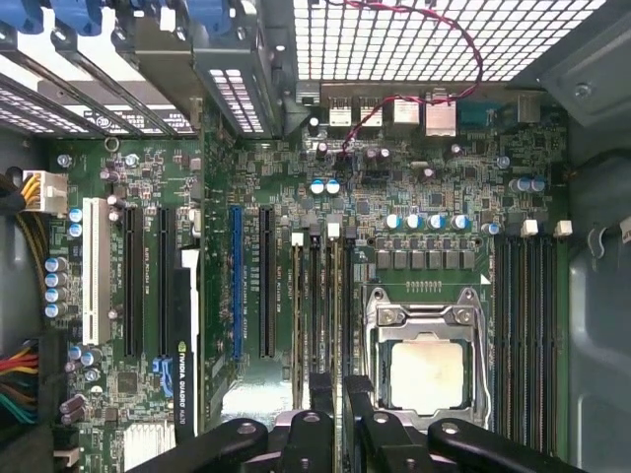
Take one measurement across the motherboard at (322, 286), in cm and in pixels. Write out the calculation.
Physical span ≈ 31.2 cm
Edge pixels: (57, 295), (566, 278)
Span in pixels = √((566 - 57)² + (295 - 278)²) = 509 px
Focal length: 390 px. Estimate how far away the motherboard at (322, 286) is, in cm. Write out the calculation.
Distance from the camera = focal length × physical span / span in pixels = 390 × 31.2 / 509 = 23.9 cm
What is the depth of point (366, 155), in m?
0.231
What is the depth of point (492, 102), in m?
0.227
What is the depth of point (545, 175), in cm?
24.1
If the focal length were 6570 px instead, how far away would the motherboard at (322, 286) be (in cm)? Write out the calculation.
Distance from the camera = focal length × physical span / span in pixels = 6570 × 31.2 / 509 = 402.7 cm
